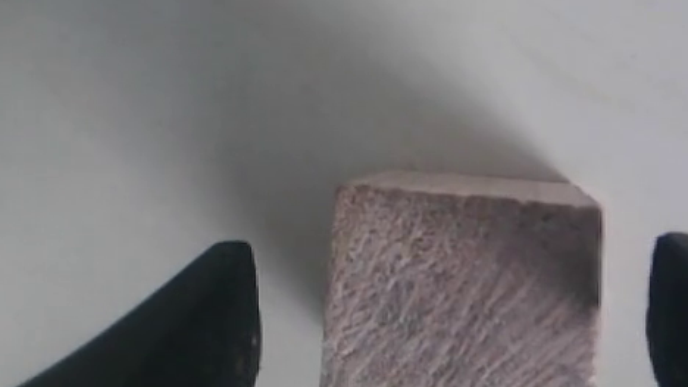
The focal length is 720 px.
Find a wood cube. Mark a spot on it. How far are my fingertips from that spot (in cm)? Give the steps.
Where the fingertips would meet: at (453, 291), depth ~ 12.0 cm
Wood cube: at (465, 300), depth ~ 13.1 cm
Ahead = object depth - fingertip depth = 13.1 - 12.0 = 1.1 cm
Right of the fingertips ~ 0.2 cm
Down from the fingertips ~ 0.5 cm
Total distance = sqrt(ahead**2 + right**2 + down**2) = sqrt(1.1**2 + 0.2**2 + 0.5**2) = 1.2 cm
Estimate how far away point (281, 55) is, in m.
0.190
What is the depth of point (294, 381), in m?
0.184
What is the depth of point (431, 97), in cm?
18.6
